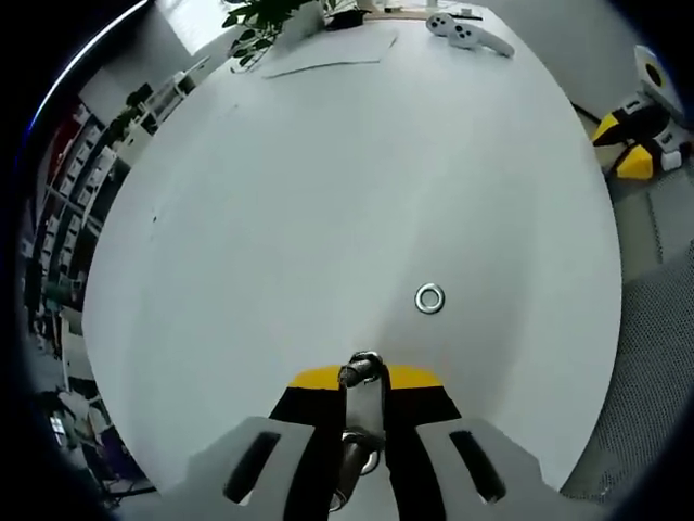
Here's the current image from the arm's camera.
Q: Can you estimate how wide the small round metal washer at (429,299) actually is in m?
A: Roughly 0.020 meters.
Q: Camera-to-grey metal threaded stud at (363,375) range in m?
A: Roughly 0.120 meters.
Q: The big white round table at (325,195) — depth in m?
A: Roughly 0.185 meters.
